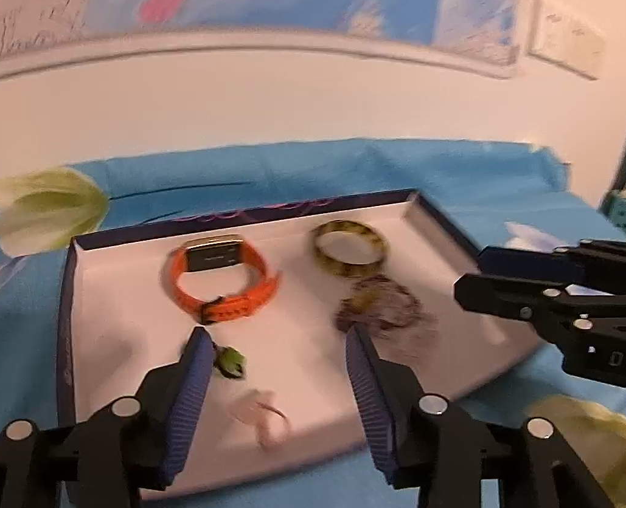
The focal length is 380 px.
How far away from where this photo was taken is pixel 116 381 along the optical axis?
179mm

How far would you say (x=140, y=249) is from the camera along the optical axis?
24.9cm

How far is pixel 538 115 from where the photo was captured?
47.5 centimetres

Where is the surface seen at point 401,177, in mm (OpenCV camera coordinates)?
(98, -83, 397)

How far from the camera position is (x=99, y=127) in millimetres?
268

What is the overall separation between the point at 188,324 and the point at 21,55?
254 millimetres

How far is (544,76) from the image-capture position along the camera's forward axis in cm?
43.2

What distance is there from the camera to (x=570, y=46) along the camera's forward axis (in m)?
0.409

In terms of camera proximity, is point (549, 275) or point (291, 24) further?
point (291, 24)

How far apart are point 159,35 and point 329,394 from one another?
0.945ft

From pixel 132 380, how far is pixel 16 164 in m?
0.231

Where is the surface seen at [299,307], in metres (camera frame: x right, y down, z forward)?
(-0.009, 0.036, 0.246)

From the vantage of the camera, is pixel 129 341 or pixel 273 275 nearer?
pixel 129 341

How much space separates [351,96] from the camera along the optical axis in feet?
1.145

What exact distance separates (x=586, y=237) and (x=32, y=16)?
0.621m

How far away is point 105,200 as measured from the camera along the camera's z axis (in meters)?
0.287

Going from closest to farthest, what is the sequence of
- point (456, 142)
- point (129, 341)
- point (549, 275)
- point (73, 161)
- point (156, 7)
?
point (549, 275), point (129, 341), point (156, 7), point (73, 161), point (456, 142)

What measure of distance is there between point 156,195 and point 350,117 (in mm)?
206

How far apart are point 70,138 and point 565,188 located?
0.730m

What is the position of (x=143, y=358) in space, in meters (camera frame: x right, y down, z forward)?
(-0.097, 0.062, 0.195)

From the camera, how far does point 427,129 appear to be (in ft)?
1.342

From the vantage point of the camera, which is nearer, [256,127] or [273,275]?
[273,275]

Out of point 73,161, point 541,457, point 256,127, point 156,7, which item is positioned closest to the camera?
point 541,457
